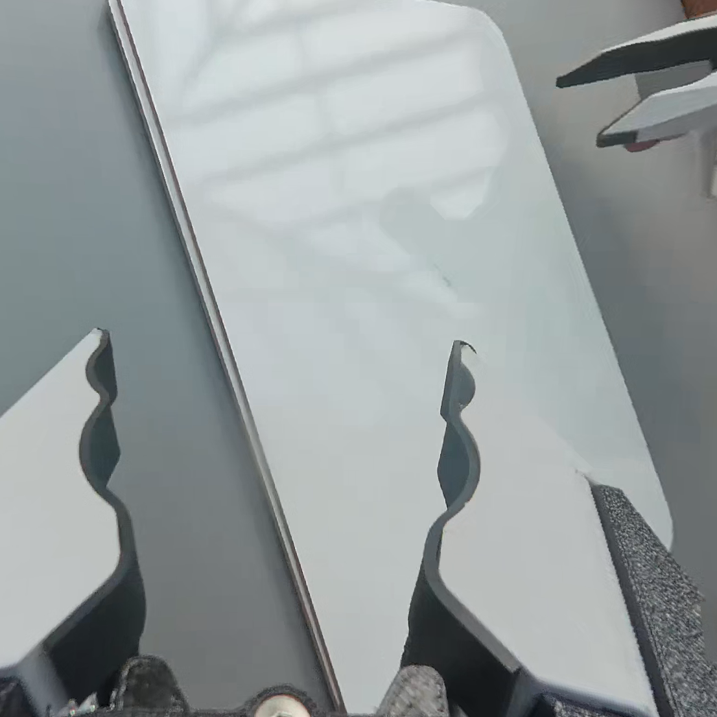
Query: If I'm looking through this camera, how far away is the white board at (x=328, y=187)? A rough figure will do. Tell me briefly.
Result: The camera sees the white board at (x=328, y=187) at a depth of 0.23 m.
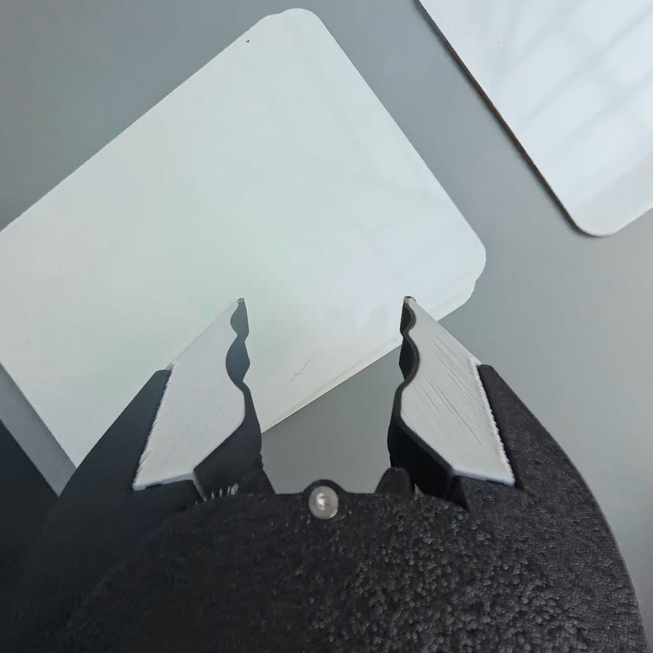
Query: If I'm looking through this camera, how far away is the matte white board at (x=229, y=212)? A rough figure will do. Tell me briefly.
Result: The camera sees the matte white board at (x=229, y=212) at a depth of 0.20 m.
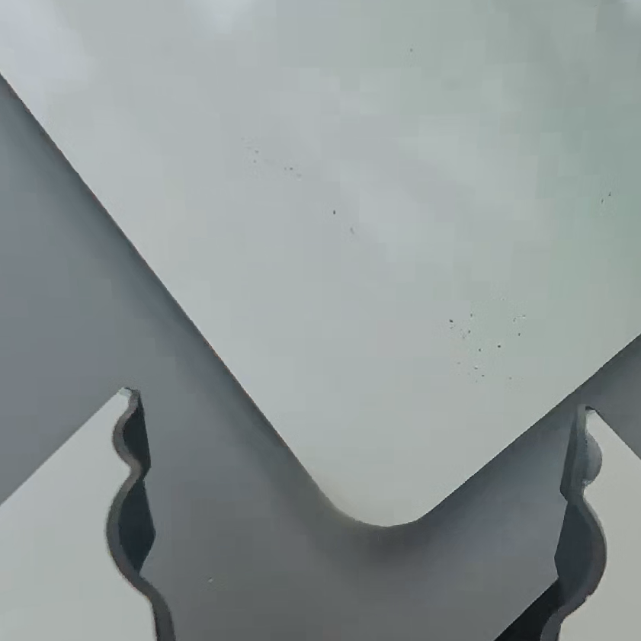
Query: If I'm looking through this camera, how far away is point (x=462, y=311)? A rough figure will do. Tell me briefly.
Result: The camera sees point (x=462, y=311) at a depth of 0.18 m.
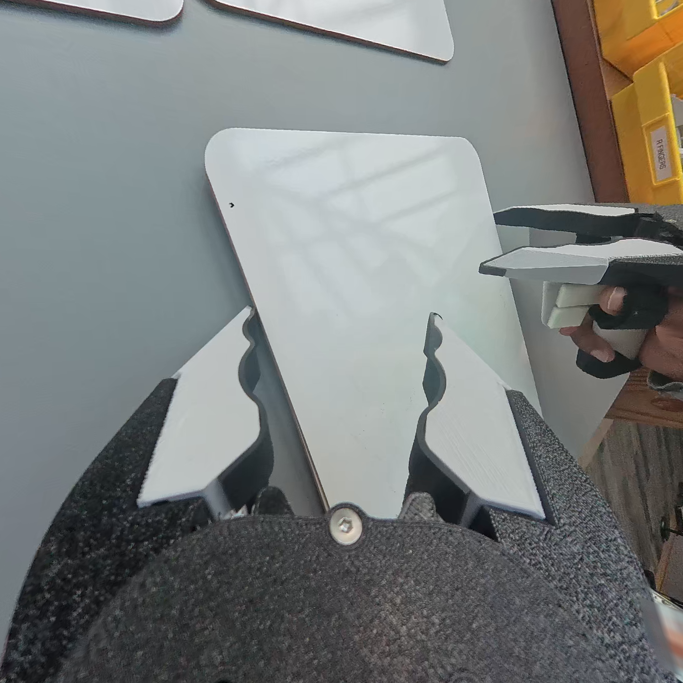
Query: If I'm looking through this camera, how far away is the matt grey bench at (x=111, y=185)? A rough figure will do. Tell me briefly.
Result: The camera sees the matt grey bench at (x=111, y=185) at a depth of 0.12 m.
